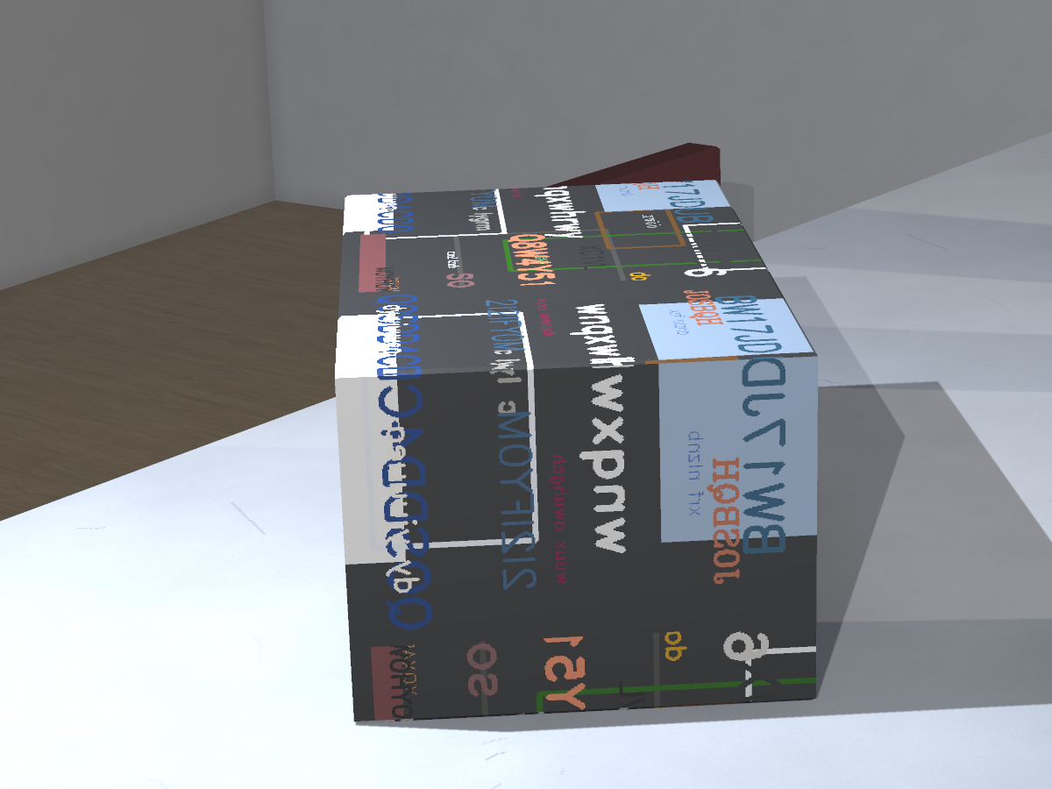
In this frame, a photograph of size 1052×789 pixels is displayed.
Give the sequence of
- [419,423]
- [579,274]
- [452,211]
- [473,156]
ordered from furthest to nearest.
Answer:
[473,156] > [452,211] > [579,274] > [419,423]

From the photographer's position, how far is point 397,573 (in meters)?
0.494

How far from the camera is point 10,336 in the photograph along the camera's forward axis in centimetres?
399.8

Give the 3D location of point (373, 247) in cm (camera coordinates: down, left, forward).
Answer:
(-3.4, 3.5, 57.2)

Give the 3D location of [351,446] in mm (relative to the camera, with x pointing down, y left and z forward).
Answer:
(10, 34, 485)

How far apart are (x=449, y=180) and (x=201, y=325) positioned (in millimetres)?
739

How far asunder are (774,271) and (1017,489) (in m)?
0.217

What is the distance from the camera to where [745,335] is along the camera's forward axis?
1.630 feet

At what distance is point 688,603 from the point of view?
49.9cm

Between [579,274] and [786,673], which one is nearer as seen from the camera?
[786,673]

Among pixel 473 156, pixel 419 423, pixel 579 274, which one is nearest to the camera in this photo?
pixel 419 423

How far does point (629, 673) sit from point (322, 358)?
3343 millimetres

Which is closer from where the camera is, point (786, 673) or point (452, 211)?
point (786, 673)

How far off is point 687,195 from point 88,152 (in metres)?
3.888

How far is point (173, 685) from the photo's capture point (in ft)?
1.719

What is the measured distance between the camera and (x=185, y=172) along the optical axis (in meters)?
4.614

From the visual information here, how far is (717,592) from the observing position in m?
0.499

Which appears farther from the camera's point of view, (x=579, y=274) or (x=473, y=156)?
(x=473, y=156)

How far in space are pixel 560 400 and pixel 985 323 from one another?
30.6cm

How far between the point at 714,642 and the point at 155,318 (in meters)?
3.629

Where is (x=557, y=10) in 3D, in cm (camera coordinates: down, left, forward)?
(-66.8, -5.4, 435.3)

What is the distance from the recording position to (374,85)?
4.626m

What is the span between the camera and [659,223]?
0.586 meters
